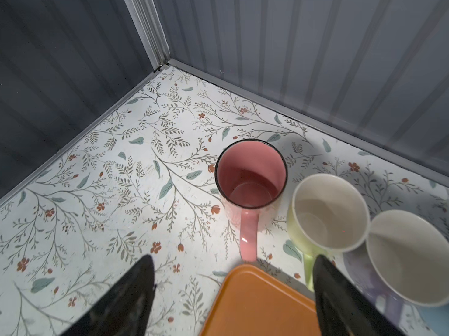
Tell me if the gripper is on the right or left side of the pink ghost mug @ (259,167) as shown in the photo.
left

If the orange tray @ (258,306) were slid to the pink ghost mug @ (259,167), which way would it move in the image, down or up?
up

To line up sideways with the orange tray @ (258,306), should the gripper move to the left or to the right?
right

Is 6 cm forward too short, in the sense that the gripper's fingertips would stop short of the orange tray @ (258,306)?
yep

